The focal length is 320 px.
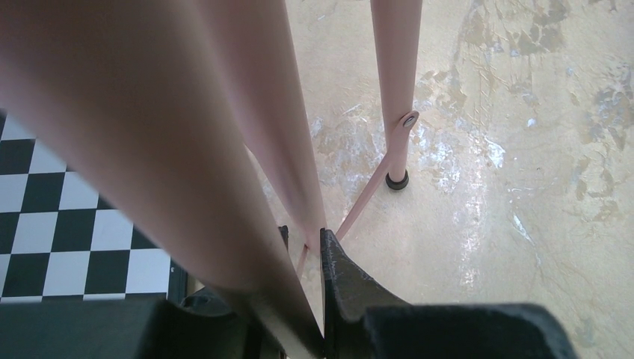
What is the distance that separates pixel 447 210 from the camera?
0.28m

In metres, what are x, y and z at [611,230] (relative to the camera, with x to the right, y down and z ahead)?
(0.247, 0.041, 0.272)

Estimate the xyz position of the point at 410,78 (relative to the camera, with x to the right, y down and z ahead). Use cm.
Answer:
(3.1, -3.6, 11.2)

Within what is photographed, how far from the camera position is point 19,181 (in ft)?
0.96

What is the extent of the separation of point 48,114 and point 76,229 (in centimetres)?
31.1

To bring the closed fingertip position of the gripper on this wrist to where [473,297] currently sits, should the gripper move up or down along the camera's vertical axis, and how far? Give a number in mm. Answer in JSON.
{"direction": "down", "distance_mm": 71}

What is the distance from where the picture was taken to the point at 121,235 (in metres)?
0.28

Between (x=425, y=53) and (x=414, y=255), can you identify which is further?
(x=425, y=53)

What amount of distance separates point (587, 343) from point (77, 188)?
0.45 metres

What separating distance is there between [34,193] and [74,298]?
0.11m

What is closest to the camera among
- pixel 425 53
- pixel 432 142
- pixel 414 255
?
pixel 414 255

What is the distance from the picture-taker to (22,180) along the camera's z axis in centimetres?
29.3

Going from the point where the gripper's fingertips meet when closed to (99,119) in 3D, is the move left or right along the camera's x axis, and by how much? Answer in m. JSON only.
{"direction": "left", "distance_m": 0.017}

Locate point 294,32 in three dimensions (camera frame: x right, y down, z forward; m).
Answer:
(-0.029, -0.160, 0.342)

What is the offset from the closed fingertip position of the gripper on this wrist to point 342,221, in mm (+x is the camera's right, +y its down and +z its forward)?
(26, 10, 139)

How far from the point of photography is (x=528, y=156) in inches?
11.51

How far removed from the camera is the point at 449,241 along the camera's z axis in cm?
27.8

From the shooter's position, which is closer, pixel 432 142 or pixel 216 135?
pixel 216 135

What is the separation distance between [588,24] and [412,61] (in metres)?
0.35

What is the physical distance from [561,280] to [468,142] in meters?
0.14

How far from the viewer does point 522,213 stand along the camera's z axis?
28.0 centimetres

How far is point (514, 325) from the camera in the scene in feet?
0.10

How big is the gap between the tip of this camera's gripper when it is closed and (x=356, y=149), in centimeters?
17.0

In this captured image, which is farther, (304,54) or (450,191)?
(304,54)

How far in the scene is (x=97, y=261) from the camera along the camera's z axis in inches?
10.65

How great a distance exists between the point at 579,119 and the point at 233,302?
0.36 meters

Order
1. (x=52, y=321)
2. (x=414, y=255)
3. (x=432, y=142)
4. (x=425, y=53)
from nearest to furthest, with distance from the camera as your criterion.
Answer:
(x=52, y=321) < (x=414, y=255) < (x=432, y=142) < (x=425, y=53)
